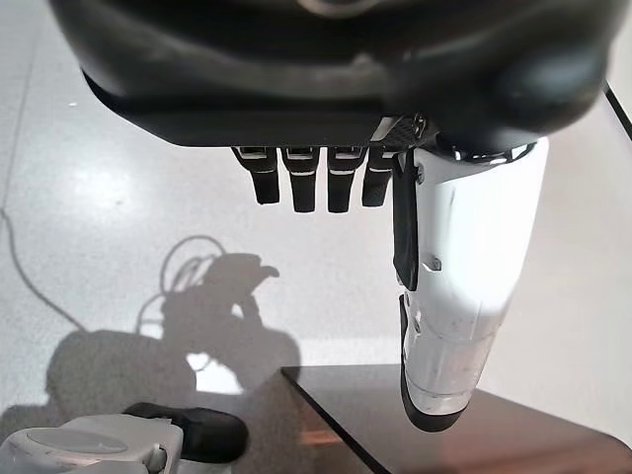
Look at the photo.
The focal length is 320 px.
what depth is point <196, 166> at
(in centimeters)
Roughly 59.5 cm.
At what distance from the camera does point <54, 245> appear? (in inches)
Looks like 18.8 in.
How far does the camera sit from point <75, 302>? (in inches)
18.3 in or so.
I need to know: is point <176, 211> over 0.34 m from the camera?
yes
